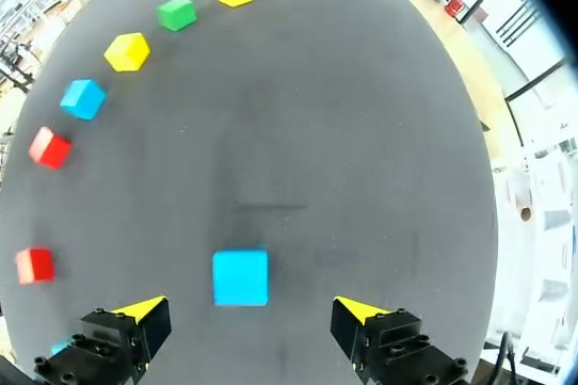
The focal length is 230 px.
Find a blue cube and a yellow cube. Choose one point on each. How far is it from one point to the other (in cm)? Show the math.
Blue cube: pixel (241, 271), depth ≈ 12.5 cm
Yellow cube: pixel (127, 52), depth ≈ 13.9 cm
Gap in the image plane ≈ 21.9 cm
Depth gap = 13.9 - 12.5 = 1.4 cm
Straight-line distance = √(gap in the image plane² + depth gap²) = √(21.9² + 1.4²) = 21.9 cm
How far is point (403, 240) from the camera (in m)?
0.158
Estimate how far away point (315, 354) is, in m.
0.150
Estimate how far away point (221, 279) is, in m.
0.124
